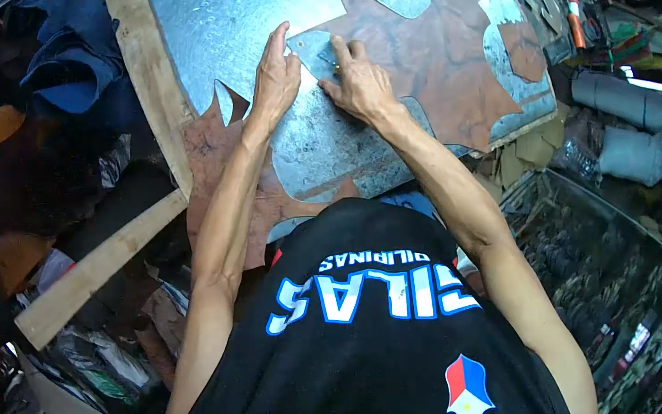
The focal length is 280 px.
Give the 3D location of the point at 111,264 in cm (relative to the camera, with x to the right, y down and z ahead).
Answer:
(-25.1, 7.2, 24.3)

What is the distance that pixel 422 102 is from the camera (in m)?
0.458

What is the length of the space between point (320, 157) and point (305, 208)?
93 millimetres

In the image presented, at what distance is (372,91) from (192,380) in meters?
0.401

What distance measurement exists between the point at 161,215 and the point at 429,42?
0.559 meters

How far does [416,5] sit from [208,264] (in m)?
0.552

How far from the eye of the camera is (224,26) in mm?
380

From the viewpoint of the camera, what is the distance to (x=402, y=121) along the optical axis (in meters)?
0.352

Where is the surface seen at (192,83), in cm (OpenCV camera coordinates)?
(-23.7, -21.2, 40.1)

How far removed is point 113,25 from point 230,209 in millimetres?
456

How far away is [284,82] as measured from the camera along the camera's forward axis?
341 millimetres

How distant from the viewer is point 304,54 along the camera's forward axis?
1.358 ft

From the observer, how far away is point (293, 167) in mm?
471

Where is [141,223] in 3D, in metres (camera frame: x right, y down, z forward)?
(-0.272, 0.027, 0.333)

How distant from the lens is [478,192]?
0.323 meters

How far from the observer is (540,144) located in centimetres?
134.8

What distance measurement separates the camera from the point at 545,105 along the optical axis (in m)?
0.472

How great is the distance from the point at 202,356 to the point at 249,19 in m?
0.496
